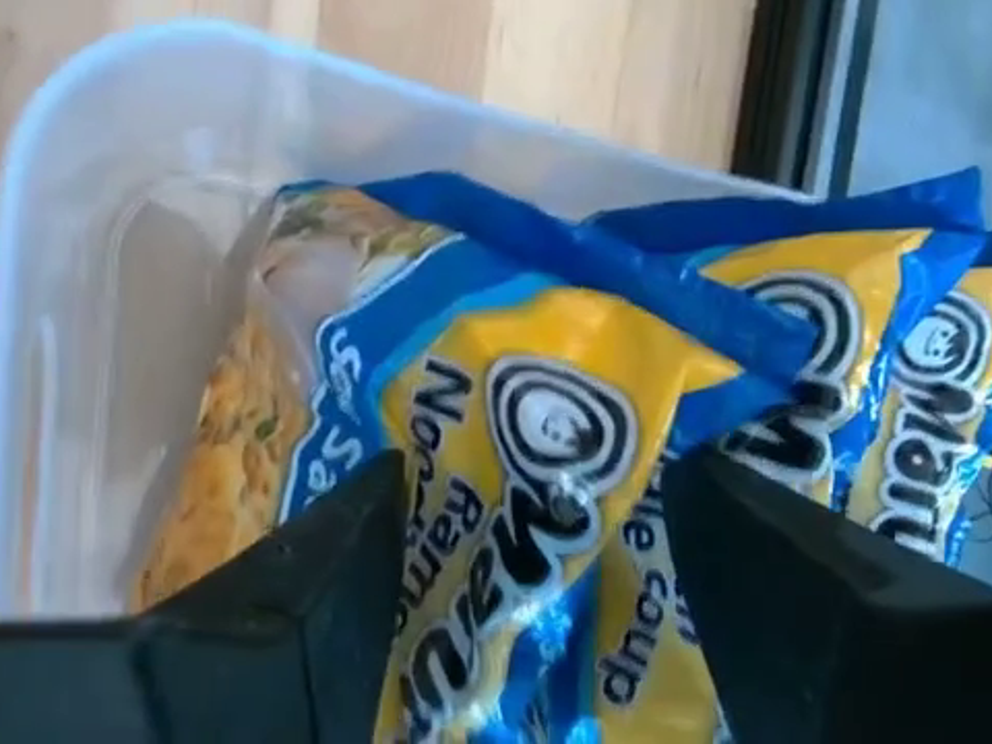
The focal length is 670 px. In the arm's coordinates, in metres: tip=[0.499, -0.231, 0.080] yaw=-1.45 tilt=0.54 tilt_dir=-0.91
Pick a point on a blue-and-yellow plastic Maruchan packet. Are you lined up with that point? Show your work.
Blue-and-yellow plastic Maruchan packet: at (964, 354)
Going straight down, the gripper lands at: (373, 420)
Error right in the picture ≈ 0.081 m
Error up in the picture ≈ 0.020 m
Picture right, in the arm's axes = (cos(yaw), sin(yaw)) = (cos(-1.45), sin(-1.45)) = (0.121, -0.993)
Picture up, in the arm's axes = (-sin(yaw), cos(yaw)) = (0.993, 0.121)
Move = error right × picture right + error up × picture up = 0.081 × (0.121, -0.993) + 0.020 × (0.993, 0.121) = (0.030, -0.078) m
New position = tip + move = (0.499, -0.231) + (0.030, -0.078) = (0.529, -0.309) m
Distance to move = √(0.030² + (-0.078)²) = 0.084 m
Lined up (within 0.02 m)? 0.084 ≥ 0.02, so no
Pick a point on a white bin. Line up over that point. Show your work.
White bin: at (197, 114)
Going straight down, the gripper lands at: (373, 420)
Error right in the picture ≈ -0.042 m
Error up in the picture ≈ 0.073 m
Picture right, in the arm's axes = (cos(yaw), sin(yaw)) = (cos(-1.45), sin(-1.45)) = (0.121, -0.993)
Picture up, in the arm's axes = (-sin(yaw), cos(yaw)) = (0.993, 0.121)
Move = error right × picture right + error up × picture up = -0.042 × (0.121, -0.993) + 0.073 × (0.993, 0.121) = (0.067, 0.051) m
New position = tip + move = (0.499, -0.231) + (0.067, 0.051) = (0.566, -0.180) m
Distance to move = √(0.067² + 0.051²) = 0.084 m
Lined up before moving (within 0.02 m)? 0.084 ≥ 0.02, so no
